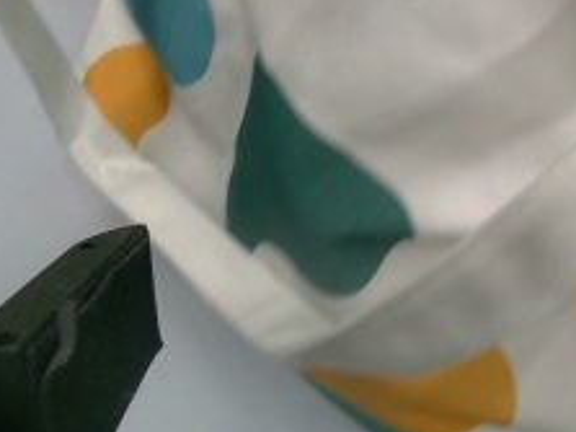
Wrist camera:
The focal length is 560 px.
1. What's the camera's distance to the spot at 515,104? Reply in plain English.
0.158 m, roughly.
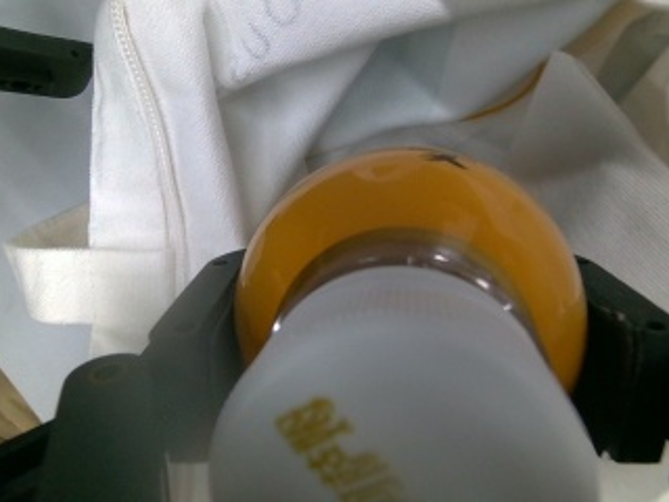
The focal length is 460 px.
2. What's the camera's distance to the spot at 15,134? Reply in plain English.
0.252 m, roughly.
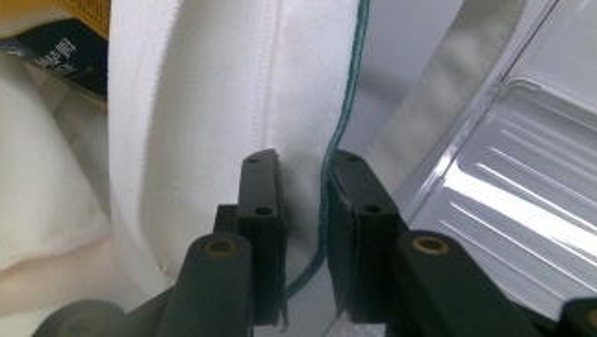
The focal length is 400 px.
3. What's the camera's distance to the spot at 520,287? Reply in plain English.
0.190 m, roughly.
